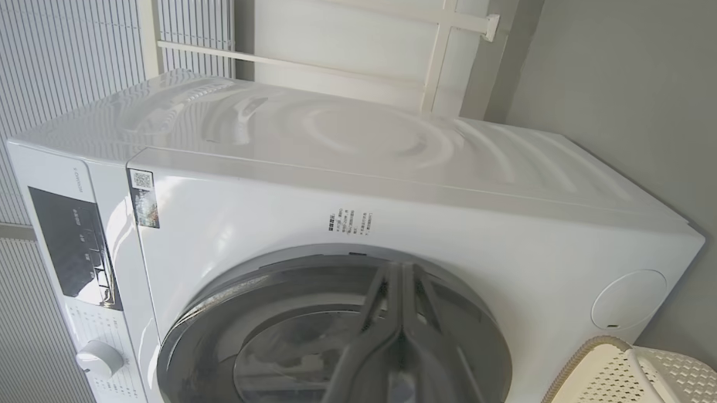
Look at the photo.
### Need depth of point (307, 340) from the camera. Answer in cm. Round it. Reply in plain English.
About 51 cm.

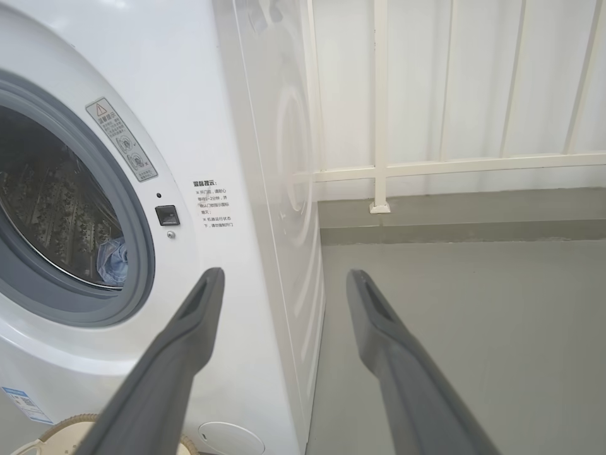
### Need depth of the white railing located at (380, 95) from the camera. Answer in cm. Round it. Reply in plain English.
About 111 cm.

